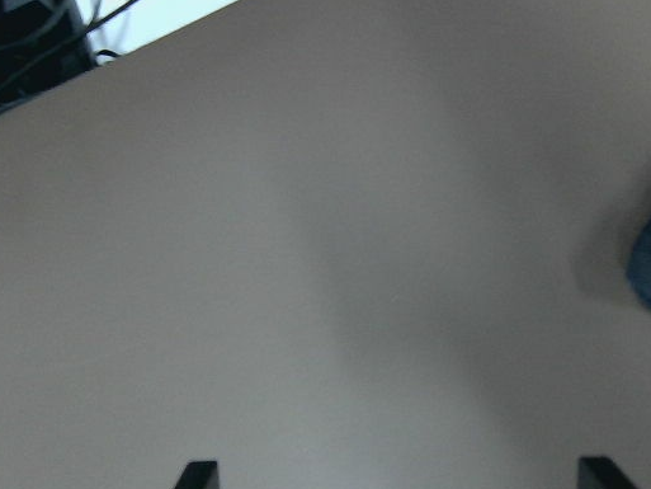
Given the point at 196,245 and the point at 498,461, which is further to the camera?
the point at 196,245

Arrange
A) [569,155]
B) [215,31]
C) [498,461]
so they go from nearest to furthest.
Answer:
[498,461] → [569,155] → [215,31]

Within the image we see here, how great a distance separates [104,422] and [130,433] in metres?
0.018

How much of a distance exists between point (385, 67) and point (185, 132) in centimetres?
14.6

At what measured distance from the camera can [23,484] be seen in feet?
1.178

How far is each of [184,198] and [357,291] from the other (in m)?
0.130

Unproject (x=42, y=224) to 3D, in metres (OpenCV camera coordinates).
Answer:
(-0.188, -0.013, 0.401)

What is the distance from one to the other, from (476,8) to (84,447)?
1.269 feet

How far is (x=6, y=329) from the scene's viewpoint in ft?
1.268

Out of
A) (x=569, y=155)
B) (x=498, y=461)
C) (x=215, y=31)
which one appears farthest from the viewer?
(x=215, y=31)

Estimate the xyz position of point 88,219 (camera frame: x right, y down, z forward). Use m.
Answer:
(-0.157, -0.017, 0.398)

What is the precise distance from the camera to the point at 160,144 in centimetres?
40.9

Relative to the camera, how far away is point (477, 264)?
1.187ft

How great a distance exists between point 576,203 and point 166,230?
0.260m

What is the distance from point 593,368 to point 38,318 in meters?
0.338

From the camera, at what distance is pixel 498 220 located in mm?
366

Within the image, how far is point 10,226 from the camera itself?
40.6 cm

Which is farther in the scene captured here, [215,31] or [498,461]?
[215,31]

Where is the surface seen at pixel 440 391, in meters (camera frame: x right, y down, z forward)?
(0.067, 0.085, 0.337)

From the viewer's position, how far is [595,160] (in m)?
0.359

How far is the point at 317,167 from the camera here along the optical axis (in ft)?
1.310

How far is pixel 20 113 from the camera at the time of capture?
0.432 meters

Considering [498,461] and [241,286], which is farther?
[241,286]
